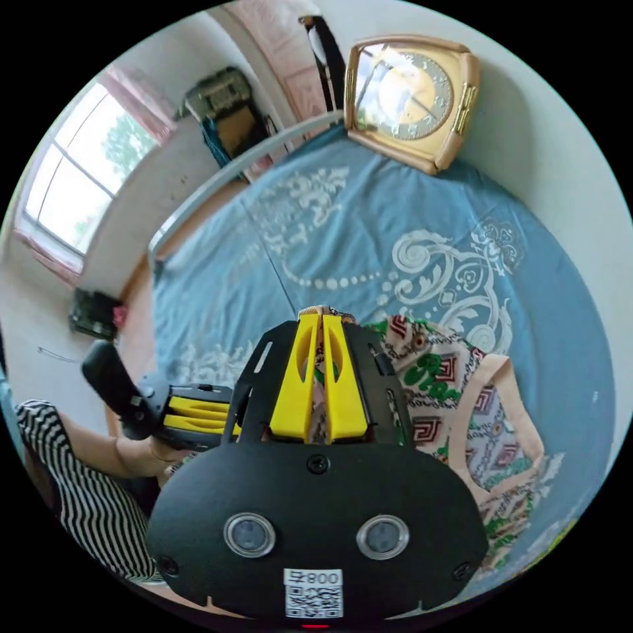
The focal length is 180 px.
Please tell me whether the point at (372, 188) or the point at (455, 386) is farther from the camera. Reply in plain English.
The more distant is the point at (372, 188).
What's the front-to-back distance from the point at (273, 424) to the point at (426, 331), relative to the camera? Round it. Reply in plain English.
Close to 18 cm.
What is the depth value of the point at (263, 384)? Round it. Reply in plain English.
Depth: 7 cm.
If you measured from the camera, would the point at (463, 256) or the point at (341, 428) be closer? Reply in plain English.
The point at (341, 428) is closest.
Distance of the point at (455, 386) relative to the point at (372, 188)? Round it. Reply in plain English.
44 cm
